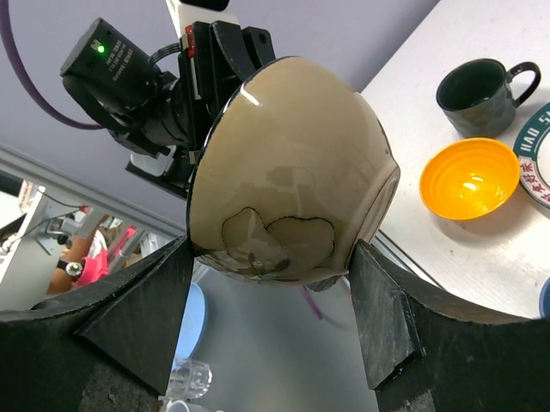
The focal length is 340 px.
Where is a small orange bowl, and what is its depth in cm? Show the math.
Position in the image: (470, 178)
Edges: (452, 144), (487, 214)
Apparent size = √((487 − 452)² + (214 − 144)²) = 78 px
Actual size ≈ 11.2 cm
Depth = focal length × actual size / apparent size = 340 × 11.2 / 78 = 48.8 cm
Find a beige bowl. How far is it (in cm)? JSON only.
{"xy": [296, 178], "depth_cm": 11.9}
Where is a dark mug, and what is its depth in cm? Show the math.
Position in the image: (468, 83)
Edges: (455, 69), (515, 111)
Apparent size = √((515 − 455)² + (111 − 69)²) = 73 px
Actual size ≈ 10.4 cm
Depth = focal length × actual size / apparent size = 340 × 10.4 / 73 = 48.4 cm
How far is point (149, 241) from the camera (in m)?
1.16
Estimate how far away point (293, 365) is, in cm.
56.3
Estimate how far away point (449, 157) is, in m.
0.50
